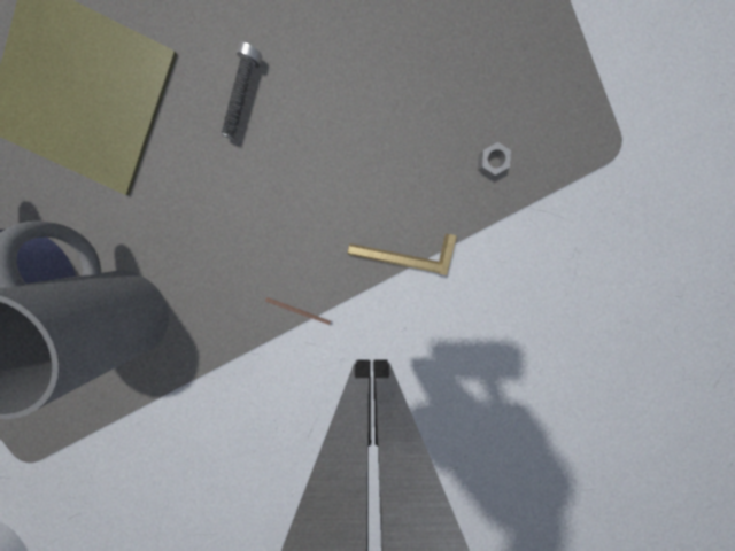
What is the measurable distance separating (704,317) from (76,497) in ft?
1.846

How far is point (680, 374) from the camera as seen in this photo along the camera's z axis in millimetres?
238

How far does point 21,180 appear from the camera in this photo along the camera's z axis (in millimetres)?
218

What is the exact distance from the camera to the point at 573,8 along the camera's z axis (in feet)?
0.649

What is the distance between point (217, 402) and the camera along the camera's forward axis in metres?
0.245

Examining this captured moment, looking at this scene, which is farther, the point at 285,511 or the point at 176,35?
the point at 285,511

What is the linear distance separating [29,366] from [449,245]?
0.968 ft

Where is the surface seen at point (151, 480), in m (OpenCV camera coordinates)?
(-0.194, 0.184, 0.257)

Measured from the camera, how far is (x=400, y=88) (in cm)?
20.6

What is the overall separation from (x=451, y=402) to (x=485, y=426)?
0.122ft

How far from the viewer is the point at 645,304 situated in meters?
0.230

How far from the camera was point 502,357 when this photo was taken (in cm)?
23.7

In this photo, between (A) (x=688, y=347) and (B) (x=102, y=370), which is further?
(A) (x=688, y=347)

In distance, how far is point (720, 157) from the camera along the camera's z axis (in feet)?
0.699

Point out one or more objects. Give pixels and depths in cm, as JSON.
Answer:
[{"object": "mug", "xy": [70, 321], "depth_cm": 15.9}, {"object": "nut", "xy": [501, 155], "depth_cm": 20.8}, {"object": "hex key", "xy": [409, 260], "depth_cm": 21.6}, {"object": "tile", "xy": [82, 90], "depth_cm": 20.4}, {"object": "bolt", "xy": [240, 87], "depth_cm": 19.7}]

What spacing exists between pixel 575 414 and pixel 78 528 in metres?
0.460

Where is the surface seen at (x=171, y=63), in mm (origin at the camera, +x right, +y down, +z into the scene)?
(-139, -150, 203)

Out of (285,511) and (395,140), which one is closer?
(395,140)
